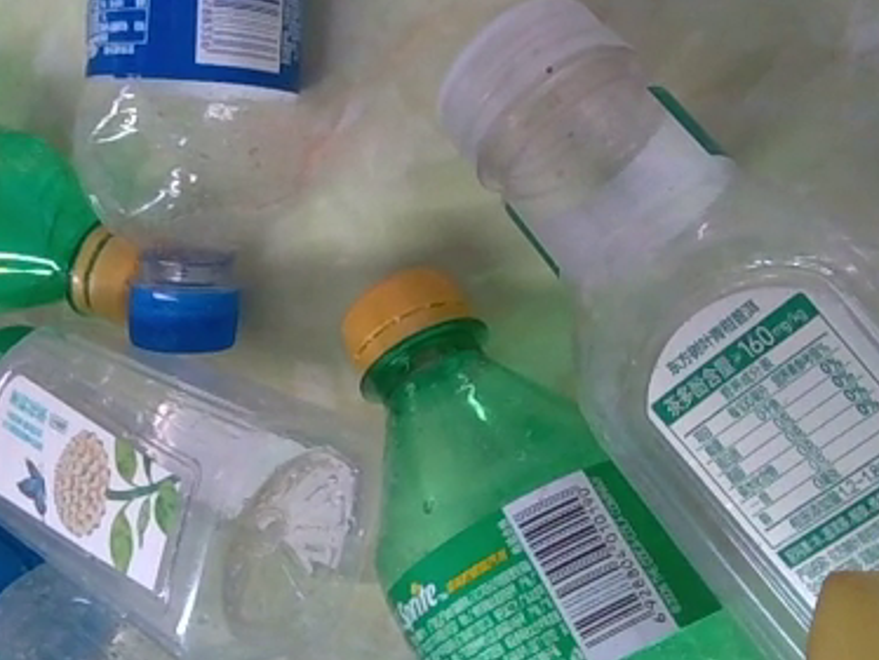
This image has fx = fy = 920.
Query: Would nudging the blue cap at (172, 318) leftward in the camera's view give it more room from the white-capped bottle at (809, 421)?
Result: yes
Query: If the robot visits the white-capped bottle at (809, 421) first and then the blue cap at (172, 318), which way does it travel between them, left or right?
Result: left
